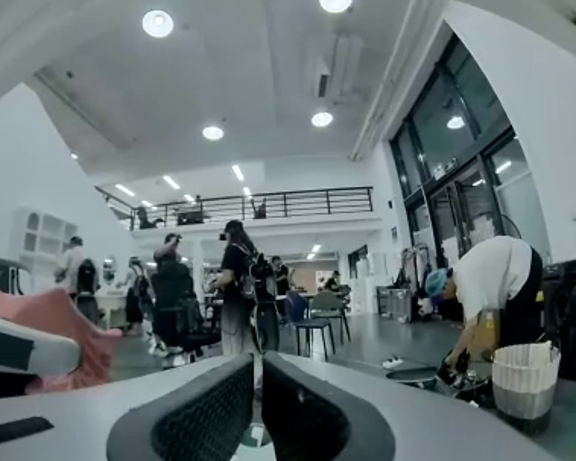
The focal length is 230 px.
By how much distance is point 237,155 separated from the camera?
6828 mm

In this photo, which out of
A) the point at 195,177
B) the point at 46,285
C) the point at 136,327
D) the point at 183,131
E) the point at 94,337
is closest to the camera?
the point at 94,337

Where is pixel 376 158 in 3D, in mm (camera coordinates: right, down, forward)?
(2455, -1973, 6175)

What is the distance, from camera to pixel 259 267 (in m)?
1.79

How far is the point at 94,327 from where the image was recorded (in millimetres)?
899

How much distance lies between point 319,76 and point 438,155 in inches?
107.34

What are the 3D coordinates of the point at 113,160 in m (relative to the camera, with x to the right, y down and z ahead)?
(-5.973, -2.549, 6.455)

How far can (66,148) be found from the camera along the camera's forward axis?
2.61m

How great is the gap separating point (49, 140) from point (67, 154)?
42.2cm

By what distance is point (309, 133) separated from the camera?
21.870 ft

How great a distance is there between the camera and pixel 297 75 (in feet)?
15.98

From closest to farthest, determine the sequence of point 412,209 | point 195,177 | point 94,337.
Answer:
point 94,337 → point 412,209 → point 195,177

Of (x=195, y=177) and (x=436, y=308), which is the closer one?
(x=436, y=308)

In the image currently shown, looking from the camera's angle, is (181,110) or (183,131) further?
(183,131)

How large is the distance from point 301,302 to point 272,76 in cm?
496.8

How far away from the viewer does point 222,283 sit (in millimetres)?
1733

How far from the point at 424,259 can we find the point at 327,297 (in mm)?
2391

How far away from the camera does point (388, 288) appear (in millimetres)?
5160

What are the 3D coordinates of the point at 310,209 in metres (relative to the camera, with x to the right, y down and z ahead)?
(0.658, -0.610, 6.608)

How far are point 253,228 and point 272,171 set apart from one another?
203.8cm

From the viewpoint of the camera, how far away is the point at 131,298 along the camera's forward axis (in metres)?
3.75

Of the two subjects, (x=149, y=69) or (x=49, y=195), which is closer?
(x=49, y=195)

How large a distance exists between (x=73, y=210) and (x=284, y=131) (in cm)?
574.6
